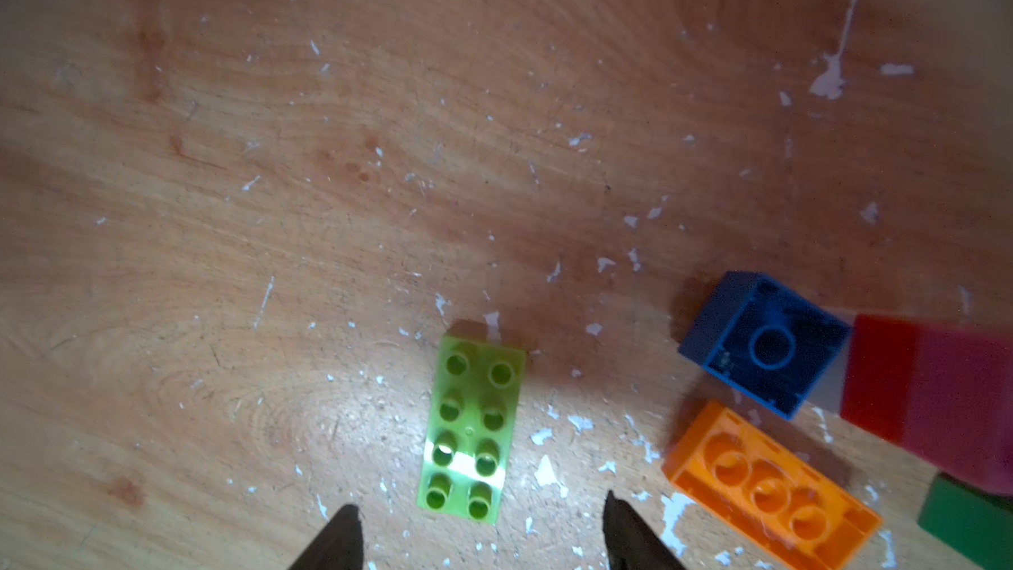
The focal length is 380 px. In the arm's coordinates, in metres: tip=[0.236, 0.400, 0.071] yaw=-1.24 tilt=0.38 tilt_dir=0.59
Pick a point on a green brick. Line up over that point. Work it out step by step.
Green brick: pixel (478, 373)
Spot straight below the gripper: (498, 442)
Error right in the image ≈ -0.008 m
Error up in the image ≈ 0.024 m
Image right, in the arm's axes = (cos(yaw), sin(yaw)) = (cos(-1.24), sin(-1.24)) = (0.325, -0.946)
Image up, in the arm's axes = (-sin(yaw), cos(yaw)) = (0.946, 0.325)
Move = error right × image right + error up × image up = -0.008 × (0.325, -0.946) + 0.024 × (0.946, 0.325) = (0.020, 0.015) m
Goal = tip + move = (0.236, 0.400) + (0.020, 0.015) = (0.256, 0.415) m
Distance to move = √(0.020² + 0.015²) = 0.025 m
Lined up already (within 0.02 m)? 0.025 ≥ 0.02, so no
